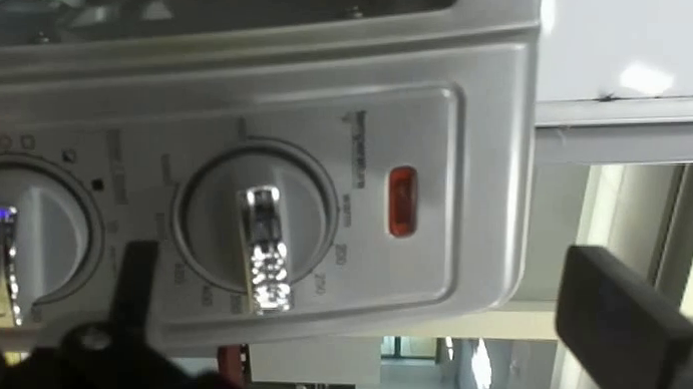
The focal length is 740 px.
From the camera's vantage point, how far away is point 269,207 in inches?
6.55

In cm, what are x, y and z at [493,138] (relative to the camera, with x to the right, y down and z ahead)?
(3.6, -1.4, 19.4)

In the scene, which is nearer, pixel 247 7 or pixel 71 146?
pixel 71 146

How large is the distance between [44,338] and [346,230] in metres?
0.086

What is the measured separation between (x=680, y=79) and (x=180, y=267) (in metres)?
0.464

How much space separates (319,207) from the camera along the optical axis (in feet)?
0.593

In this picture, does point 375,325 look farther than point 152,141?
Yes

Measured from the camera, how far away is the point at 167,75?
0.167 meters

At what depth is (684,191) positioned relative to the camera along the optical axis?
7.796 feet

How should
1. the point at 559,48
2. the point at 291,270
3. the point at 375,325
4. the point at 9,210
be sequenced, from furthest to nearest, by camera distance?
the point at 559,48 → the point at 375,325 → the point at 291,270 → the point at 9,210

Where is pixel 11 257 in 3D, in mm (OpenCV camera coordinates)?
(-78, 15, 162)

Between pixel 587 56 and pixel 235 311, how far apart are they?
413 millimetres

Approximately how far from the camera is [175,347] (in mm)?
196

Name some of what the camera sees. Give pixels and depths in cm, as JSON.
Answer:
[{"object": "top knob", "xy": [263, 236], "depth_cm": 16.6}]

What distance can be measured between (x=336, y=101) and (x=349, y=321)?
6.4 centimetres

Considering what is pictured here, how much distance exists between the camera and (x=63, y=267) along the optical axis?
17.8 centimetres

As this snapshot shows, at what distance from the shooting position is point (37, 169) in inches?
6.85

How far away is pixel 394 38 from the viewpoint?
176 millimetres
